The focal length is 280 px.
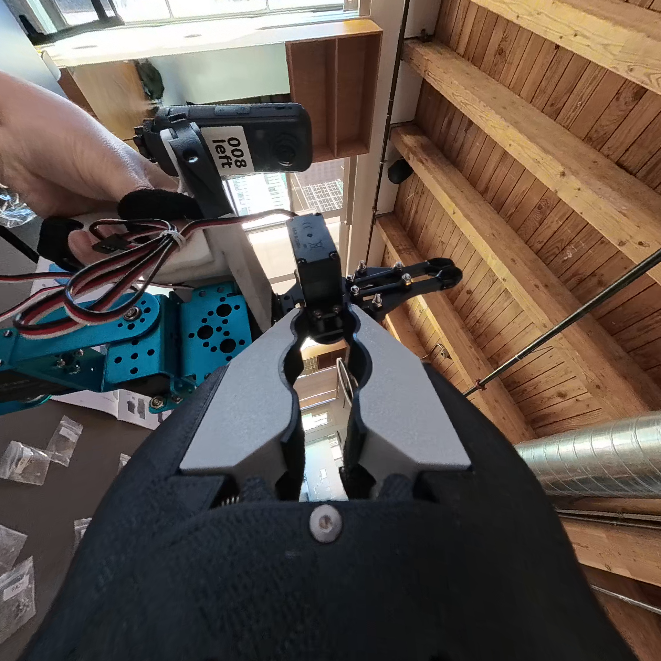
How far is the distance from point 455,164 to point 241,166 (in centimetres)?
327.2

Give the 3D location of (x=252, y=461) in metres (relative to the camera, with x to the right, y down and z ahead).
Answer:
(-0.018, 0.031, 0.065)

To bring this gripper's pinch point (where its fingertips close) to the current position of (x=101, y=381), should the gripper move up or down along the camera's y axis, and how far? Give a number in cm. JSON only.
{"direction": "down", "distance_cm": 4.4}

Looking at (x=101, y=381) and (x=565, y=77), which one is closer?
(x=101, y=381)

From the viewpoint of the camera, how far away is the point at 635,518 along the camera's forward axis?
1606 mm

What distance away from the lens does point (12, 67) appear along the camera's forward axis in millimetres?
1019

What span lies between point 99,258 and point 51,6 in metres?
2.687

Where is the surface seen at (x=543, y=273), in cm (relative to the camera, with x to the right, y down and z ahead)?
(161.3, -42.9, 210.0)

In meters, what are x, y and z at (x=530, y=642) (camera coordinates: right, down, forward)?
(0.027, 0.043, 0.038)

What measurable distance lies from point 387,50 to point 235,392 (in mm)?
3639

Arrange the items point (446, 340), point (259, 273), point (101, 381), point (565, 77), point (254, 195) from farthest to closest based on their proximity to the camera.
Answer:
point (254, 195), point (446, 340), point (565, 77), point (101, 381), point (259, 273)

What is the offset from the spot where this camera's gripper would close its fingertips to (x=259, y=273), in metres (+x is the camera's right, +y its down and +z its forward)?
(-0.037, -0.017, -0.005)

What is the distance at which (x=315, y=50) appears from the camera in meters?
2.421

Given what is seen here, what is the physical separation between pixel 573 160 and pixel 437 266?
86.04 inches

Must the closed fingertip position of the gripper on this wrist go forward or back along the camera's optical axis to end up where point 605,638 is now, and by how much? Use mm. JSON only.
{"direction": "back", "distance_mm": 112}

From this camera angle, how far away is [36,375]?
13.5 cm

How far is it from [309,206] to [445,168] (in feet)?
6.353

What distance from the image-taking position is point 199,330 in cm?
14.3

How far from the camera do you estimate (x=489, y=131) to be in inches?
77.65

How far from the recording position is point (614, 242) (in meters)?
1.436

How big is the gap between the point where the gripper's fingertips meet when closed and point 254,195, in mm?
4138

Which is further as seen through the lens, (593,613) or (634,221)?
(634,221)

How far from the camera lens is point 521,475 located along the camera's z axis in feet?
0.201

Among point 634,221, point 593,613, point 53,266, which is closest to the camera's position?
point 593,613

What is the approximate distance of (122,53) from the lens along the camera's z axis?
198.1cm

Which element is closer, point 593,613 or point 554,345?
point 593,613

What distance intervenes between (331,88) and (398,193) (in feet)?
5.872
